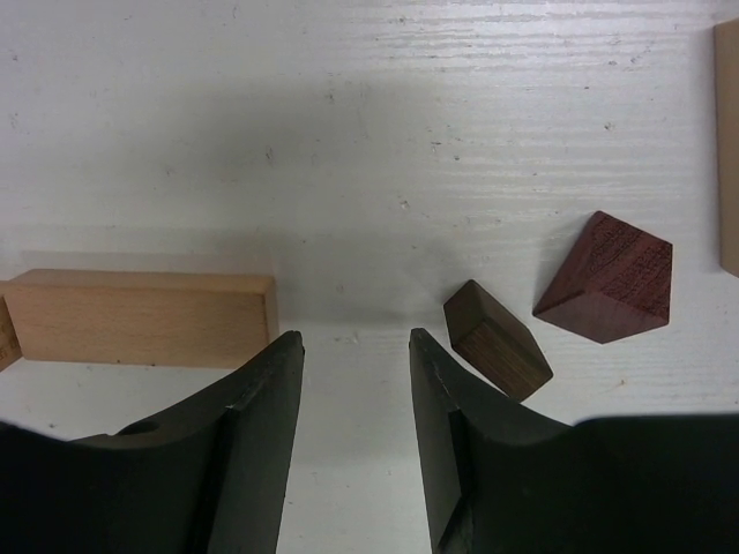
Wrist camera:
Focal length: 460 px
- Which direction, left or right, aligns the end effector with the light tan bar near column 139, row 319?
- Easy: left.
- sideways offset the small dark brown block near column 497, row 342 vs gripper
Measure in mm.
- 41 millimetres to the right.
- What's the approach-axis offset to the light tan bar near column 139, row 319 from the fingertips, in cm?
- Approximately 0.7 centimetres.
